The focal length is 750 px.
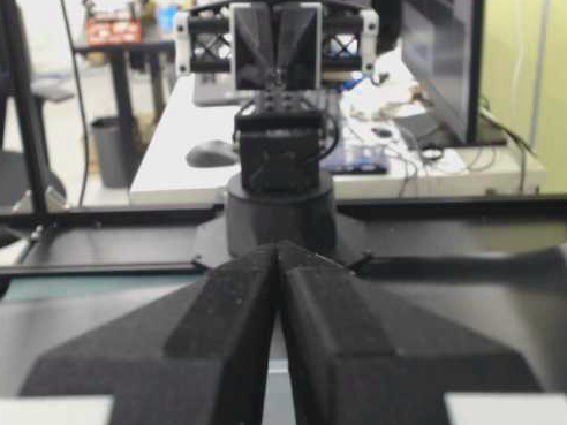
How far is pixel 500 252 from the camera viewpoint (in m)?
0.826

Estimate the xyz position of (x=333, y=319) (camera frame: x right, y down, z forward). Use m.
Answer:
(0.007, 0.015, 0.102)

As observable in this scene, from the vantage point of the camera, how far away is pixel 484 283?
0.771m

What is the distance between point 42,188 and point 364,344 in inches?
36.90

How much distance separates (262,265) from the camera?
0.134 meters

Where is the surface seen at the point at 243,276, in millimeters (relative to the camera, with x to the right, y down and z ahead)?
(-7, 11, 124)

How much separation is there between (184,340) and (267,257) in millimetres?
51

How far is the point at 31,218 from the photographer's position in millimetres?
977

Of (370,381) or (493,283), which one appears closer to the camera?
(370,381)

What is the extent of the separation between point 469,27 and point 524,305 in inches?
18.58

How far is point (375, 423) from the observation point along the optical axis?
0.077 m

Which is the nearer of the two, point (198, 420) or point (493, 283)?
point (198, 420)

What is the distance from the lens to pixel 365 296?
0.110 meters

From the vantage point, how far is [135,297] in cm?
77.0

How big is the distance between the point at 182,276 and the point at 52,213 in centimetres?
25.3

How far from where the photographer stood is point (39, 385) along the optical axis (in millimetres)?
80

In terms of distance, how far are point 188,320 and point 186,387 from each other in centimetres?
2.1

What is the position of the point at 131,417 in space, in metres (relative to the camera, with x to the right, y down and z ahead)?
(-0.016, 0.022, 0.078)

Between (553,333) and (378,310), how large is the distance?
642mm

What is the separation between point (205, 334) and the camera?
0.309 ft

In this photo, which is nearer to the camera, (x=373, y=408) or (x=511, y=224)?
(x=373, y=408)
